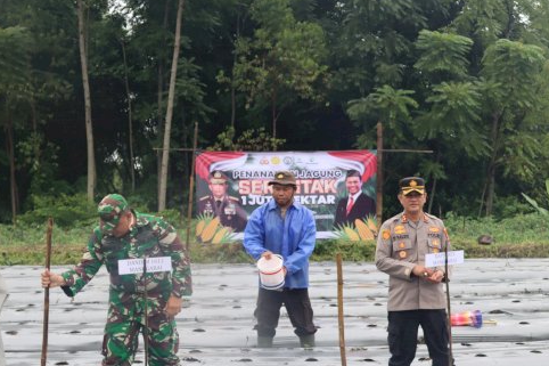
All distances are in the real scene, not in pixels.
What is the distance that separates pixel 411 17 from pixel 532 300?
1007 cm

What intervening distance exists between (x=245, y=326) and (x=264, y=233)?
0.95 meters

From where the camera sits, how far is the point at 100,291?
8.09 m

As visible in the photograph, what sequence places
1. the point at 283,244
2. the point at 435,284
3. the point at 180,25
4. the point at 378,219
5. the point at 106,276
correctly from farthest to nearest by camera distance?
the point at 180,25
the point at 378,219
the point at 106,276
the point at 283,244
the point at 435,284

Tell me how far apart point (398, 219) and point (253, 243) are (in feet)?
4.01

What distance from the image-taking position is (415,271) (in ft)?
15.0

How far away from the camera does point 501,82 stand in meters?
15.9

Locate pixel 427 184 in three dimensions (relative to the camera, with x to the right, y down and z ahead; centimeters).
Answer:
(295, 2, 1727)

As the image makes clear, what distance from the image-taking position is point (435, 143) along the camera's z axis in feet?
55.1

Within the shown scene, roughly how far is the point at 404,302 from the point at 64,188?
548 inches

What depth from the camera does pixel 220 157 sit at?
38.5ft

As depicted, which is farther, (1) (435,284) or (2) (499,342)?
(2) (499,342)

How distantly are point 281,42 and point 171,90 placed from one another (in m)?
2.27

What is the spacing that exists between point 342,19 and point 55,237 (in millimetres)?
7397

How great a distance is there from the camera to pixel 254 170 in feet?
38.3

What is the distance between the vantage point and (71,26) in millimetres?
17674

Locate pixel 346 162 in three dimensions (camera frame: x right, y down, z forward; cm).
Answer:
(96, -27, 1190)

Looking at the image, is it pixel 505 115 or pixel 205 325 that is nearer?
pixel 205 325

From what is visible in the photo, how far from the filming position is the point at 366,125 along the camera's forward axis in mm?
16020

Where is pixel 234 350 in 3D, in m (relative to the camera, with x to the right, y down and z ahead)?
(-0.25, 1.05, 5.65)

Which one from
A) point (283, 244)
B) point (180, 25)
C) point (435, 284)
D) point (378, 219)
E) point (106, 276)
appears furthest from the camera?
point (180, 25)

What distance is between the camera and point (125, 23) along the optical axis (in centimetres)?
1796
